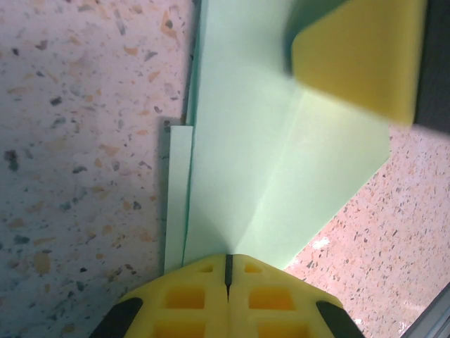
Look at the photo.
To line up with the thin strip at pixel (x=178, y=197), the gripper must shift left.
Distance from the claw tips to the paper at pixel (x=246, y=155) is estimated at 4cm.
